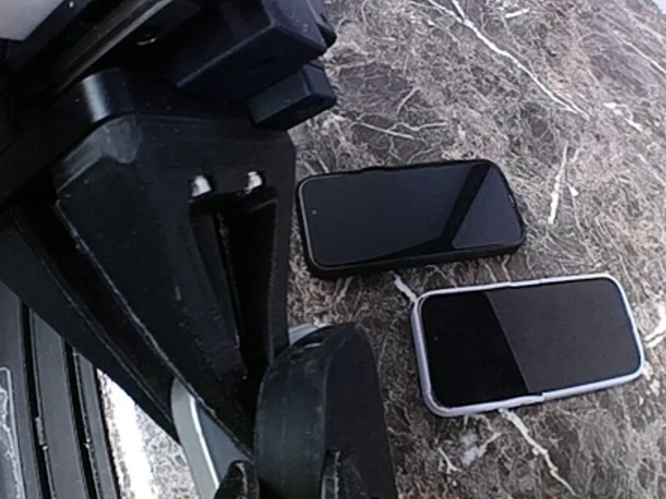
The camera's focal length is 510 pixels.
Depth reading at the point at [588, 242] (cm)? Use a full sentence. The scene depth at the point at [588, 242] is 34.3 cm.
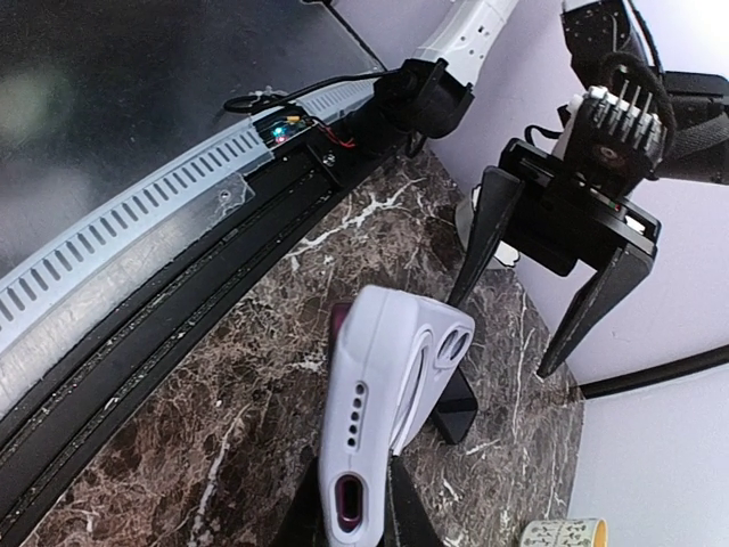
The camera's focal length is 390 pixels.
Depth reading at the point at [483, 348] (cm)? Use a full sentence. The scene depth at the point at [483, 348] is 52.5 cm.
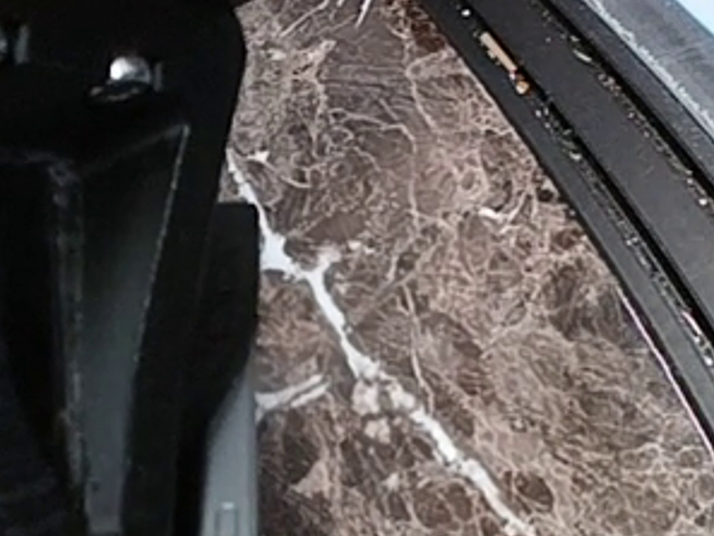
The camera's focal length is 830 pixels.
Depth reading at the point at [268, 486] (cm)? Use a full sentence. The scene depth at the point at [268, 486] is 29.2 cm.
